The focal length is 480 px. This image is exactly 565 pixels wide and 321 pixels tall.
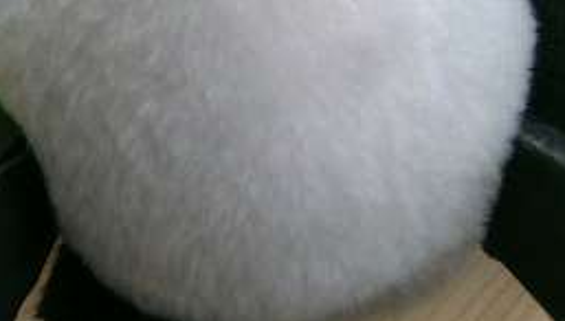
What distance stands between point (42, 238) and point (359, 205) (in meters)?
0.054

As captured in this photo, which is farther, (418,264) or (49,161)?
(418,264)

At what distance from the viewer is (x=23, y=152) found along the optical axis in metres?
0.073

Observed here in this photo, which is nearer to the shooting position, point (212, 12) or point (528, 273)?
point (212, 12)

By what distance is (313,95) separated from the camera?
7.2cm

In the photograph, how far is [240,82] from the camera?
0.069m

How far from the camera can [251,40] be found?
68 mm

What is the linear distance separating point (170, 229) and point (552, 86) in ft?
0.272

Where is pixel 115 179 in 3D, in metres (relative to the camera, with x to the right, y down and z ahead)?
(-0.026, 0.003, 0.072)

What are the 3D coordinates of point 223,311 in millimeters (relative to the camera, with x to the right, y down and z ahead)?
(-10, 24, 77)

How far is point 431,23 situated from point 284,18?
0.027 metres

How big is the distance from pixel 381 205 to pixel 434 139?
0.014 meters

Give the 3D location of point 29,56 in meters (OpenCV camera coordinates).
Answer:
(-0.039, -0.016, 0.068)

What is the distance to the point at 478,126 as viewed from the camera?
3.48 inches

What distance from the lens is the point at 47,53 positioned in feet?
0.221

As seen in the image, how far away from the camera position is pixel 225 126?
69mm

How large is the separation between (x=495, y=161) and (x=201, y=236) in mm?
49

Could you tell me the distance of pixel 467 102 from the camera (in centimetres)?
8.6

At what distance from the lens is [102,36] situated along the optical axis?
6.6 centimetres
